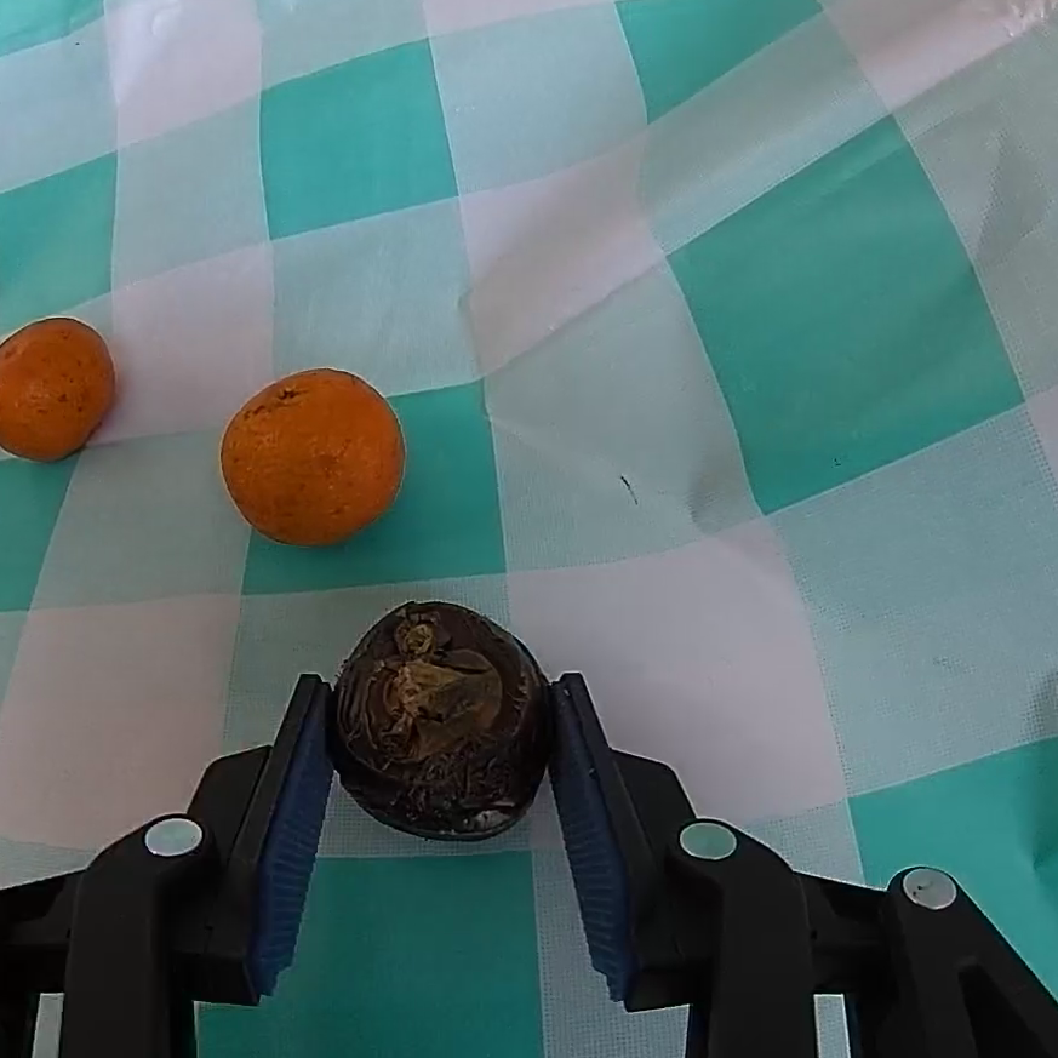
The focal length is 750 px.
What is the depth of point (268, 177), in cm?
20.7
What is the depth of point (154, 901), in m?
0.066
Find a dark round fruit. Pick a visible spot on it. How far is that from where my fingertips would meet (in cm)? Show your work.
Where the fingertips would meet: pixel (445, 721), depth ≈ 12.9 cm
Dark round fruit: pixel (441, 725), depth ≈ 10.8 cm
Forward = object depth - fingertip depth = 10.8 - 12.9 = -2.1 cm
Right of the fingertips ≈ -0.1 cm
Down from the fingertips ≈ -0.5 cm
Distance = √(forward² + right² + down²) = √((-2.1)² + (-0.1)² + (-0.5)²) = 2.2 cm
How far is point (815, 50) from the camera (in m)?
0.120
